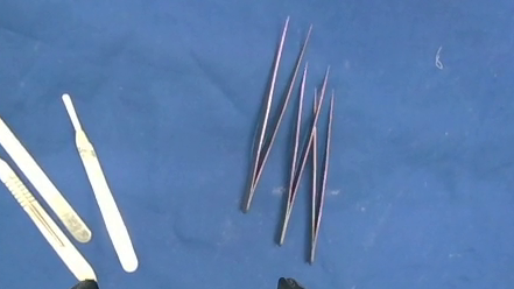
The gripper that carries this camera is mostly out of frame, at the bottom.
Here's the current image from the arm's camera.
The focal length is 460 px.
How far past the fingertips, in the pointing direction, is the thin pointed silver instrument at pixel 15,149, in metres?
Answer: 0.135 m or so.
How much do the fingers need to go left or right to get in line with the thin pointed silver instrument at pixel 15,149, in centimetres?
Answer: Close to 11.4 cm to the left.
